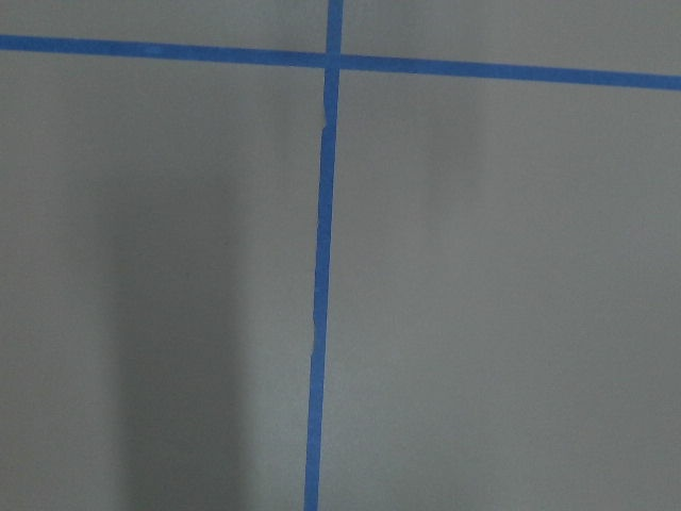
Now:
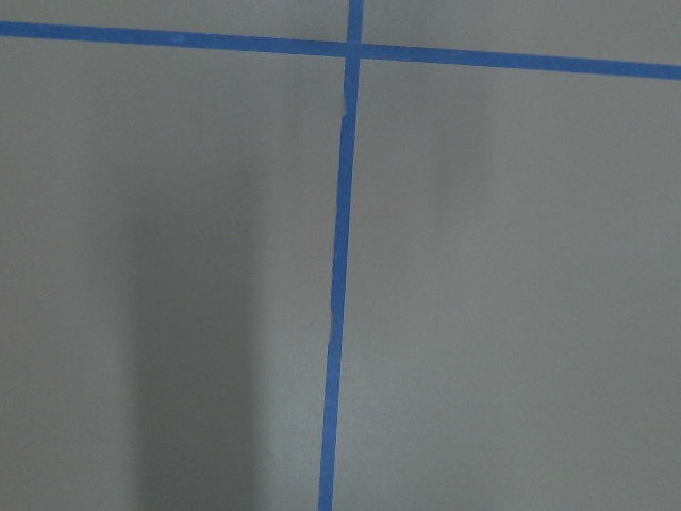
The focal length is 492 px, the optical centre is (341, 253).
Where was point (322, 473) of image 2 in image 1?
[307, 483]
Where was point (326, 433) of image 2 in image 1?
[310, 444]
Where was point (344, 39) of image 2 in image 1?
[323, 50]
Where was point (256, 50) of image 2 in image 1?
[234, 61]
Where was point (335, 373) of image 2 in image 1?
[319, 384]
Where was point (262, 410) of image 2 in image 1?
[245, 422]
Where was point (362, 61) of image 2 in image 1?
[342, 71]
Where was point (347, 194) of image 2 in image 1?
[328, 205]
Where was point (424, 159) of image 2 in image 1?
[404, 169]
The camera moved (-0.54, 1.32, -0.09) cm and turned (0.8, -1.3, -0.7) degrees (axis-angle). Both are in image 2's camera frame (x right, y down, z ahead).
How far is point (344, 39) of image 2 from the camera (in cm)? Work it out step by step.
Same point in image 1: (323, 50)
Lens distortion: small
With the camera's turn undone = (323, 50) rotated by (-0.8, 1.3, 0.7) degrees = (337, 58)
Parallax in y = 58 - 39 = 19 px
Pixels from centre = 58 - 253 = -195 px
Depth = (focal length · move down - pixels from centre · move ahead) / parallax = (492 · 1.32 - (-195) · (-0.09)) / 19 = (649.44 - 17.55) / 19 = 631.89 / 19 = 33.3 cm
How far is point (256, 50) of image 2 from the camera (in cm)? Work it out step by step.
Same point in image 1: (234, 61)
Lens distortion: small
With the camera's turn undone = (234, 61) rotated by (-0.8, 1.3, 0.7) degrees = (248, 69)
Parallax in y = 69 - 50 = 19 px
Pixels from centre = 69 - 253 = -184 px
Depth = (focal length · move down - pixels from centre · move ahead) / parallax = (492 · 1.32 - (-184) · (-0.09)) / 19 = (649.44 - 16.56) / 19 = 632.88 / 19 = 33.3 cm
